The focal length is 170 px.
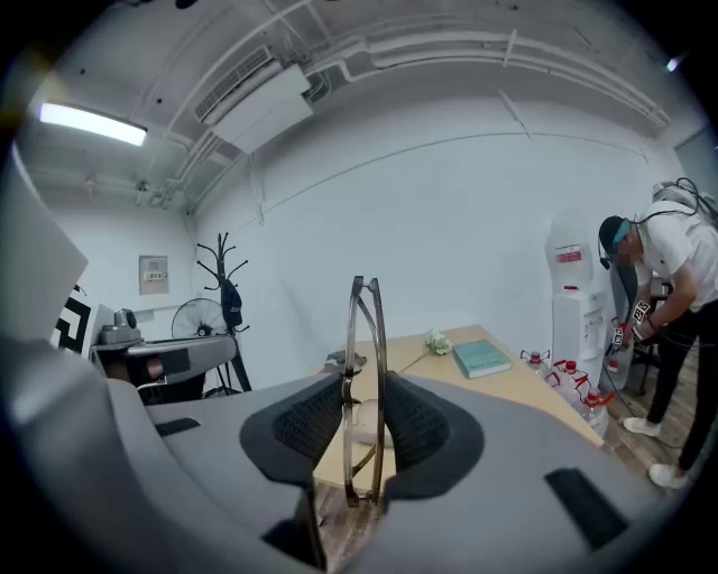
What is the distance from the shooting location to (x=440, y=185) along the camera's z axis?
1219mm

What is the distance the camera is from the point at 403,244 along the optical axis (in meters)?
1.343

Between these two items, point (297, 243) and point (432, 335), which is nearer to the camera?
point (432, 335)

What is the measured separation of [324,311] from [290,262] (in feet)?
2.127

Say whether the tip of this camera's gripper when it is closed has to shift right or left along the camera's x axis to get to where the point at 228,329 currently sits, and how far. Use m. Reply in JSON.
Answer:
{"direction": "left", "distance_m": 1.031}

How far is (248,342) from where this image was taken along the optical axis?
2.031m

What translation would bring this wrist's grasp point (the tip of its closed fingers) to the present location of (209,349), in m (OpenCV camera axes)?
(-0.138, 0.006, 0.020)

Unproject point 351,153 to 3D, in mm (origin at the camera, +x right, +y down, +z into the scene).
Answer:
(-90, -1356, 1457)

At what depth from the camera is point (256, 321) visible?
1.948 metres

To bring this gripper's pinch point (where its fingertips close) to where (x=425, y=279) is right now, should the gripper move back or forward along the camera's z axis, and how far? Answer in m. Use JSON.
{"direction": "forward", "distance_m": 1.188}

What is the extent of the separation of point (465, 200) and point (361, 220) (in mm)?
887

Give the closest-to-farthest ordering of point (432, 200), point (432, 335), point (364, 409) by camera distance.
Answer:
point (364, 409), point (432, 335), point (432, 200)

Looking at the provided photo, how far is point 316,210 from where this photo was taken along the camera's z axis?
159.9 cm

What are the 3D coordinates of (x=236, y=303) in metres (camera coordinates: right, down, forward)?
(-0.939, 0.120, 1.117)

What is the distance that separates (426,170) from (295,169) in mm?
1454

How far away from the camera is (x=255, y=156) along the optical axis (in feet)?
6.456

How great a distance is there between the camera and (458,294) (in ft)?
3.993

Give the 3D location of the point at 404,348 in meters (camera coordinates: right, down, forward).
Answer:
(0.285, 0.397, 1.057)

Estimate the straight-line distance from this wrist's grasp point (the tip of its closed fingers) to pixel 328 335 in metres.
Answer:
1.586

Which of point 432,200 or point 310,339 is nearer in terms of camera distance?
point 432,200

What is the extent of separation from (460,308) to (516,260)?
0.606 meters

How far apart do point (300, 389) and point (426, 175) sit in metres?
1.656

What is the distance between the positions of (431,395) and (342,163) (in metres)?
1.944

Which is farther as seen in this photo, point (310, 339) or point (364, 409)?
point (310, 339)

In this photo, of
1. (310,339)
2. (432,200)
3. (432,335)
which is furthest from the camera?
(310,339)

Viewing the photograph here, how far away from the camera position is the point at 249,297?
1980 millimetres

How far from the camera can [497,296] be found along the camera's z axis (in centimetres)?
111.8
